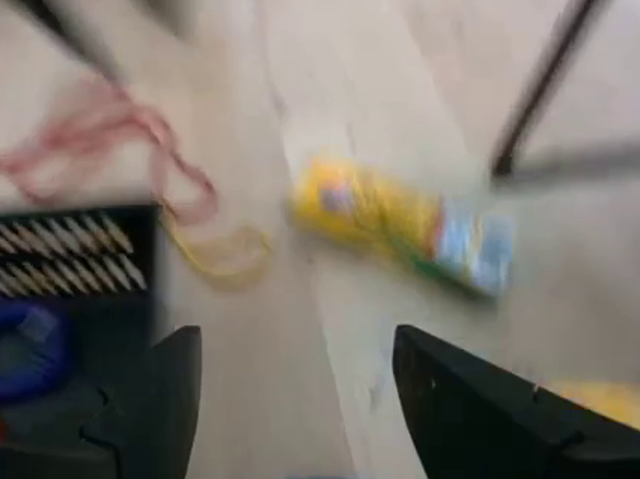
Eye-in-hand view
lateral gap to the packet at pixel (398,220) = Right 5.0 cm.
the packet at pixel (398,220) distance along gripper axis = 9.8 cm.
